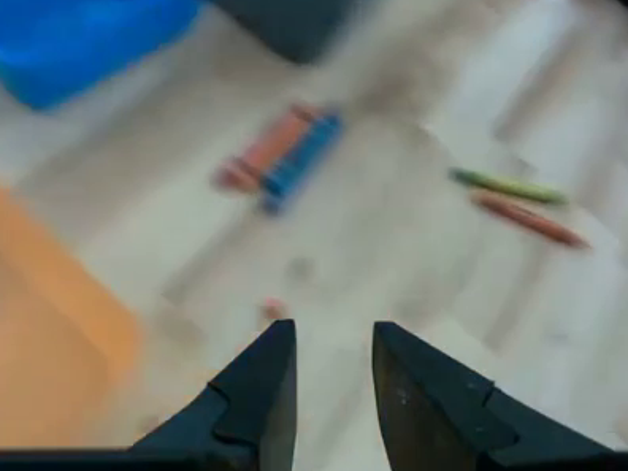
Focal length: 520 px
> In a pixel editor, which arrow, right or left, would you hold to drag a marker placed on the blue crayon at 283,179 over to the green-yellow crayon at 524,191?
right
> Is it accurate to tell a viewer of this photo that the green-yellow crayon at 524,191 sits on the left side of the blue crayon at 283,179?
no
